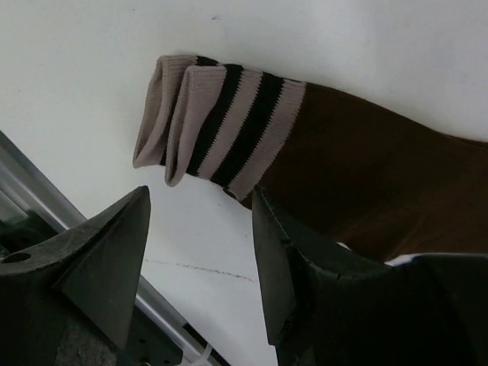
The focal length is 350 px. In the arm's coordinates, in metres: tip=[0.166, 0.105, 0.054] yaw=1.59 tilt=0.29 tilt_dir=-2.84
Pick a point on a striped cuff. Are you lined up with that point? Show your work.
Striped cuff: at (229, 118)
Spot straight below the gripper: (208, 145)
Gap right in the picture ≈ 0.010 m
Gap up in the picture ≈ 0.016 m
Picture right, in the arm's axes = (cos(yaw), sin(yaw)) = (cos(1.59), sin(1.59)) = (-0.019, 1.000)
Picture up, in the arm's axes = (-sin(yaw), cos(yaw)) = (-1.000, -0.019)
Move = gap right · picture right + gap up · picture up = 0.010 · (-0.019, 1.000) + 0.016 · (-1.000, -0.019) = (-0.016, 0.010) m
Target = tip + move = (0.166, 0.105) + (-0.016, 0.010) = (0.150, 0.115) m
Length of the move = √((-0.016)² + 0.010²) = 0.019 m
Lined up (within 0.02 m)? 0.019 < 0.02, so yes
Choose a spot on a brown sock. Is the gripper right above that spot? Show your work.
Brown sock: at (386, 185)
Spot straight below the gripper: (208, 145)
Gap right in the picture ≈ 0.093 m
Gap up in the picture ≈ -0.016 m
Picture right, in the arm's axes = (cos(yaw), sin(yaw)) = (cos(1.59), sin(1.59)) = (-0.019, 1.000)
Picture up, in the arm's axes = (-sin(yaw), cos(yaw)) = (-1.000, -0.019)
Move = gap right · picture right + gap up · picture up = 0.093 · (-0.019, 1.000) + (-0.016) · (-1.000, -0.019) = (0.014, 0.093) m
Target = tip + move = (0.166, 0.105) + (0.014, 0.093) = (0.180, 0.198) m
Length of the move = √(0.014² + 0.093²) = 0.094 m
Lined up (within 0.02 m)? 0.094 ≥ 0.02, so no
